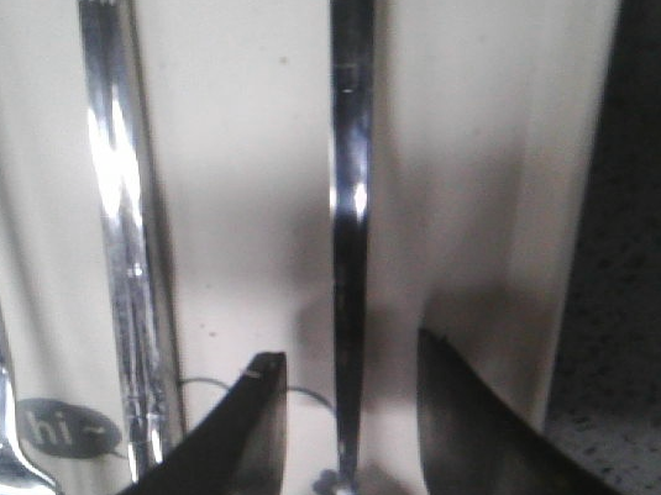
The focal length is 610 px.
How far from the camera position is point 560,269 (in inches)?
4.61

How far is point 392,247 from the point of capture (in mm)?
122

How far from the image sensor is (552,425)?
0.131 metres

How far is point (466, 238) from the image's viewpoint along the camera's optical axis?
117 mm

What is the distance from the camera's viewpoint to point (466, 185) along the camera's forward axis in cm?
11.3

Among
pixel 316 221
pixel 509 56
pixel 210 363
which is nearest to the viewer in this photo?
pixel 509 56

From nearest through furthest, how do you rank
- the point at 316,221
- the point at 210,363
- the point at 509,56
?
the point at 509,56, the point at 316,221, the point at 210,363

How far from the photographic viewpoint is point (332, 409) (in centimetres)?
14.0

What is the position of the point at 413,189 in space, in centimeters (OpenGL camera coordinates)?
(1.6, 1.1, -11.6)

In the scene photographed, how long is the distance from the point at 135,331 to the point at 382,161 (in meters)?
0.071

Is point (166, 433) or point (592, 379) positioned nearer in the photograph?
point (592, 379)

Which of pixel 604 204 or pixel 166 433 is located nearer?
pixel 604 204

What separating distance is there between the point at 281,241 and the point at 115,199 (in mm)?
36

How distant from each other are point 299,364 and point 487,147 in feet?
0.209

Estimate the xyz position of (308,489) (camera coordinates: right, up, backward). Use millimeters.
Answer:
(-5, -59, -151)

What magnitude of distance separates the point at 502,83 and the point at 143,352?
99mm

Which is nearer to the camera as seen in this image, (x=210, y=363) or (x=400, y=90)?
(x=400, y=90)

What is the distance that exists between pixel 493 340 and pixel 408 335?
0.057 feet

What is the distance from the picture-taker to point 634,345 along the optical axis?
0.120m

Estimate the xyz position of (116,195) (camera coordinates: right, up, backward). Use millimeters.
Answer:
(-45, 11, -128)

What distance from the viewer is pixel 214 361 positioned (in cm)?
14.3

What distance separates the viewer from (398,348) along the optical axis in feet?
0.429

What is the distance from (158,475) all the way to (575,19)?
0.091 meters
